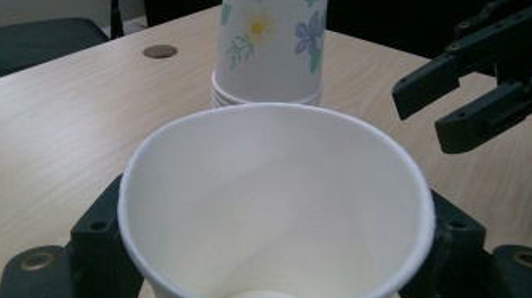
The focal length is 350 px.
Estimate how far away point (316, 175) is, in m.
0.10
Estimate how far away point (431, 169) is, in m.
0.32
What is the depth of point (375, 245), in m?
0.08
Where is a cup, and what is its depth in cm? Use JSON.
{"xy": [271, 207], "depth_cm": 10.8}
